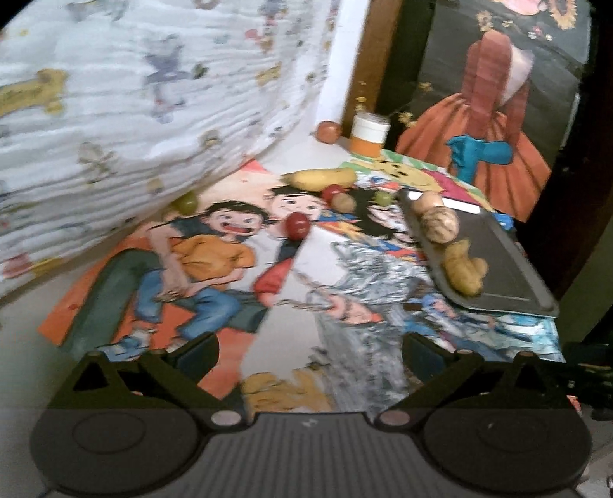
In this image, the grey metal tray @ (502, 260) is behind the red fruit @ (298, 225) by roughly 7 centimeters.
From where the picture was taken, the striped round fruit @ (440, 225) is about 35 centimeters away.
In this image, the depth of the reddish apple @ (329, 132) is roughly 67 centimeters.
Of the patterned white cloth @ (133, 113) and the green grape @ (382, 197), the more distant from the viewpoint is the green grape.
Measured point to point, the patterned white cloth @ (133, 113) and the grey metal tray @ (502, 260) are 48 centimeters apart.
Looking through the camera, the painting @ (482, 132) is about 79 centimeters away.
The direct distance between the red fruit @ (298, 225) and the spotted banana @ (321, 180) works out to 14 centimeters.
